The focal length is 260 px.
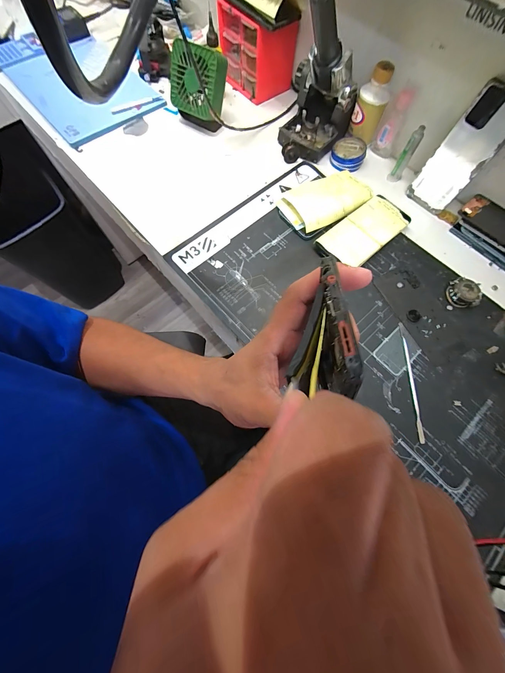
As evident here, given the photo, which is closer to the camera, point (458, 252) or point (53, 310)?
point (53, 310)

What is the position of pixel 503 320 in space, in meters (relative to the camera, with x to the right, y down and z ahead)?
(0.380, -0.024, 0.398)

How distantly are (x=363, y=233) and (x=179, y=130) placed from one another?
43.0 cm

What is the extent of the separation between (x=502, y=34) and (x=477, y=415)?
0.484 meters

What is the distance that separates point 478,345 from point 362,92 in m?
0.455

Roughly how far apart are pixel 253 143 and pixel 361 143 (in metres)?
0.209

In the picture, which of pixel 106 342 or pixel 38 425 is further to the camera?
pixel 106 342

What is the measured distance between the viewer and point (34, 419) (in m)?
0.185

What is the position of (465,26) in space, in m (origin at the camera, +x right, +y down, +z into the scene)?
(0.282, -0.411, 0.348)

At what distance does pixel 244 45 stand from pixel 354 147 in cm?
28.6

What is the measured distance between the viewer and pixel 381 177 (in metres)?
0.497

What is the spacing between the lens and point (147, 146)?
53.7 centimetres

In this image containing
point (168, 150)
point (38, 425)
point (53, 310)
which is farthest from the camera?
point (168, 150)

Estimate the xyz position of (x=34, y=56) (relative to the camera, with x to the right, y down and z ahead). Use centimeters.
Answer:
(-47.0, -60.5, 56.8)

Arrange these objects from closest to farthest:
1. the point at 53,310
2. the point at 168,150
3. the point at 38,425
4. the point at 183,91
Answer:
1. the point at 38,425
2. the point at 53,310
3. the point at 183,91
4. the point at 168,150

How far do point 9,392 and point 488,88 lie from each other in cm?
64.4

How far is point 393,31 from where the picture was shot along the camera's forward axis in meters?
0.462

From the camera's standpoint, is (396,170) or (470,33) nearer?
(470,33)

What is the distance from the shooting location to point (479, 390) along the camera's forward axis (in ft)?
1.175

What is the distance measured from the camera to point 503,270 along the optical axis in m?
0.427

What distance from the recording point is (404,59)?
0.424 metres

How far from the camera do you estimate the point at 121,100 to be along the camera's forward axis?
522mm

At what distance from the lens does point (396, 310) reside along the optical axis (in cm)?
40.0
